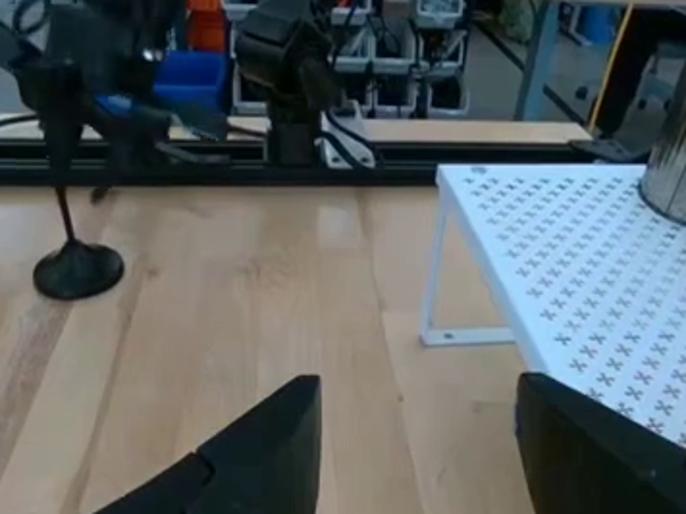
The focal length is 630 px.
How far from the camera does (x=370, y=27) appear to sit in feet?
7.055

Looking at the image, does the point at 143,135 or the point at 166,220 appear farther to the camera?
the point at 166,220

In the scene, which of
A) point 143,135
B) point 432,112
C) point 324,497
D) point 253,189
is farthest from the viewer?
point 432,112

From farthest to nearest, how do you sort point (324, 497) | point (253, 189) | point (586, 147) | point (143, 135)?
point (586, 147), point (253, 189), point (143, 135), point (324, 497)

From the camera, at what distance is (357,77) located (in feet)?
7.236

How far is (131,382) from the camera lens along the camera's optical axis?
1.347 feet

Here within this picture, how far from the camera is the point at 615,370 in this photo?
24.1 centimetres

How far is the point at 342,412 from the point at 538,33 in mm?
2382

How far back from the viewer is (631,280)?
0.295 metres

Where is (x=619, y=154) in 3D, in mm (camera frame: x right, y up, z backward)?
(311, 115, -697)

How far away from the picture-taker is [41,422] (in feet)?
1.241

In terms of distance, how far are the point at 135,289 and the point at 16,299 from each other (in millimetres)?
87

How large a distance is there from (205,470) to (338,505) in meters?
0.293

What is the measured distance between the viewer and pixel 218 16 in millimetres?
2475

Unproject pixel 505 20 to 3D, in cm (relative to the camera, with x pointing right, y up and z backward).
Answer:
(95.1, 137.8, -367.3)

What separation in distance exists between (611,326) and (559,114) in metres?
3.071

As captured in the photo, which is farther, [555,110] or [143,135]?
[555,110]

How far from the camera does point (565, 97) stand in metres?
3.212

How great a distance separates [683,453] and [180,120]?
44.9cm

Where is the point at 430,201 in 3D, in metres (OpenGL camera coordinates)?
(0.090, 0.057, -0.640)

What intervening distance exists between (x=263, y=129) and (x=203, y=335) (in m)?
0.358

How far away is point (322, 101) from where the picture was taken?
0.605 meters
